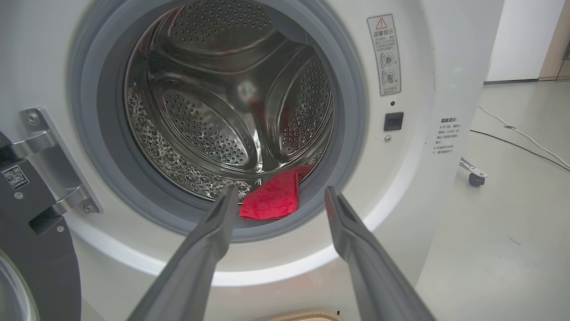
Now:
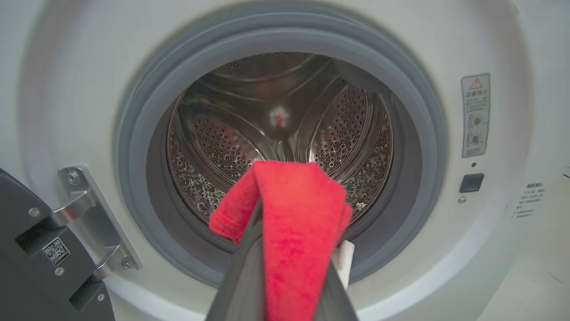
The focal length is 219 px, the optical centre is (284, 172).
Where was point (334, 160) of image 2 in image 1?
[303, 134]
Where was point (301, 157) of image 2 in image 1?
[271, 130]
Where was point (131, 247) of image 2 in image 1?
[90, 189]
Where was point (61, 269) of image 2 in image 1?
[20, 194]
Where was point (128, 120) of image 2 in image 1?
[80, 60]
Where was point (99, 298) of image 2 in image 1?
[59, 230]
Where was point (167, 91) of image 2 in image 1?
[114, 33]
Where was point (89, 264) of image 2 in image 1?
[48, 197]
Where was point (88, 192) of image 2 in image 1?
[47, 132]
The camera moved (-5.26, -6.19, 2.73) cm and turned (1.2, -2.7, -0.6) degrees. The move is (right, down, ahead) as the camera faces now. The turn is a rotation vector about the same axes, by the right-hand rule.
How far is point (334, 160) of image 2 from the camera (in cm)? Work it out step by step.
Same point in image 1: (303, 134)
Lens distortion: small
With the camera's turn undone = (303, 134) rotated by (-1.2, 2.7, 0.6) degrees = (314, 139)
Shift in y = 139 - 160 = -21 px
Pixels from centre = 139 - 172 = -33 px
Depth = (focal length · move down - pixels from centre · move ahead) / shift = (219 · (-6.19) - (-33) · 2.73) / (-21) = (-1355.61 - (-90.09)) / (-21) = -1265.52 / (-21) = 60.3 cm
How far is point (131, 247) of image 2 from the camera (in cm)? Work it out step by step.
Same point in image 1: (90, 189)
Lens distortion: too large to triangulate
Depth ≈ 24.7 cm
